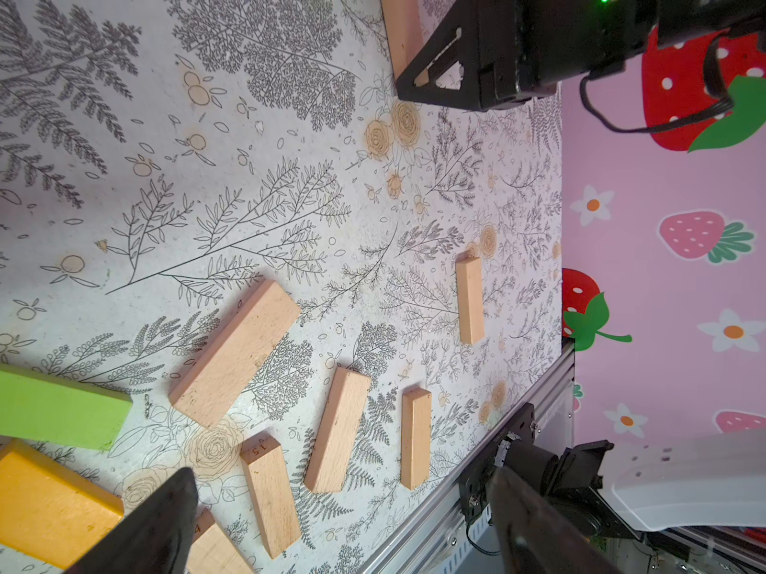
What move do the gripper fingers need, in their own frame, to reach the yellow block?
left 0.143 m; down 0.052 m; forward 0.026 m
